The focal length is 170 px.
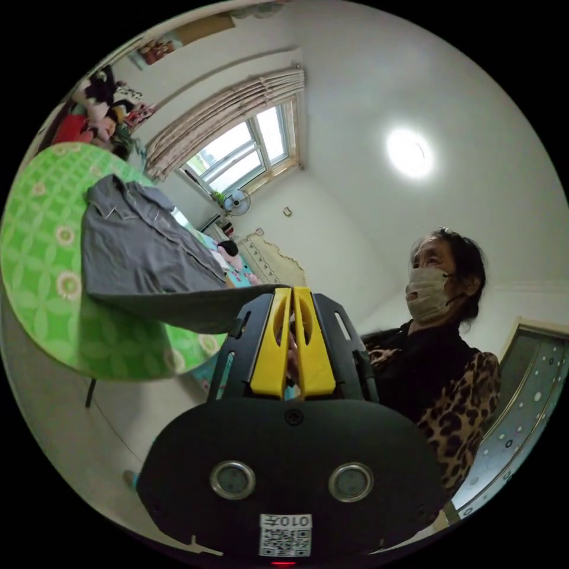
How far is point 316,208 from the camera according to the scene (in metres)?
3.621

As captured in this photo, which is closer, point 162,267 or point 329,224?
point 162,267

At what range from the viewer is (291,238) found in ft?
12.063

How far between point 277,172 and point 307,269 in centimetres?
251.4

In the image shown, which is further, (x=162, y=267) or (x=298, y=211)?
(x=298, y=211)

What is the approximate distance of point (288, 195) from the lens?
3.674 meters

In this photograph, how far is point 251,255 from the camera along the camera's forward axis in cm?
358.0

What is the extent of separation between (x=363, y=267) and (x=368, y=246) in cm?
52.9

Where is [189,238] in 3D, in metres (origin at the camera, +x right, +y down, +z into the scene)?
(-0.580, -0.312, 0.870)

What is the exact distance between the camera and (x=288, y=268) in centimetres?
354.9

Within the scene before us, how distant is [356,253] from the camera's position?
11.567 feet

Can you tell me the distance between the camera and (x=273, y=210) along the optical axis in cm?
371.8

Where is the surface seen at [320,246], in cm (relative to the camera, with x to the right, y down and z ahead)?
(77.4, -98.2, 360.6)

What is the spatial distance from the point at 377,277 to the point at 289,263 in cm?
205.1

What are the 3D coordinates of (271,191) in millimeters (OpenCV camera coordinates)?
(-363, -2475, 3704)

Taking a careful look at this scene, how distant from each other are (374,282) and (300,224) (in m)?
2.148

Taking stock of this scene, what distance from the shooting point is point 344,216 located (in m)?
3.554

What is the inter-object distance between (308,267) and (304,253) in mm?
331

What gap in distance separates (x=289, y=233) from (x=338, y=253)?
3.949 feet

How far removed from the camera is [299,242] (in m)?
3.658
